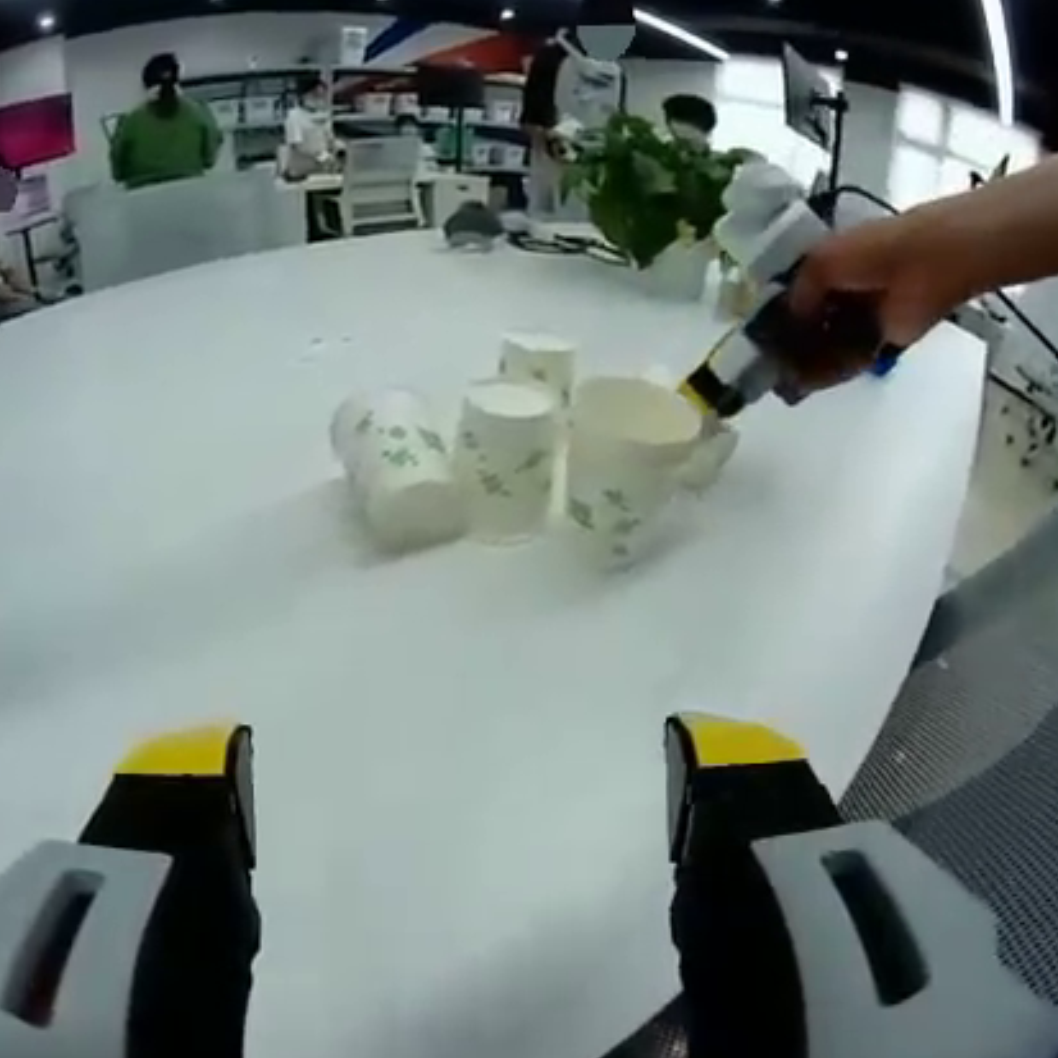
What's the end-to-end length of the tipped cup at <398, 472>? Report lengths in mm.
99 millimetres
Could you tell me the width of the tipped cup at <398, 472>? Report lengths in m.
0.063 metres
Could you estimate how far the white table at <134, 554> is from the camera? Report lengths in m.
0.309 metres
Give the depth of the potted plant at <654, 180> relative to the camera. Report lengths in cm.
68.2 centimetres
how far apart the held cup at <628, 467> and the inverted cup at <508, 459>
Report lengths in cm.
7.0 centimetres
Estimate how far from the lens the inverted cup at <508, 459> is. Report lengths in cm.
30.5 centimetres
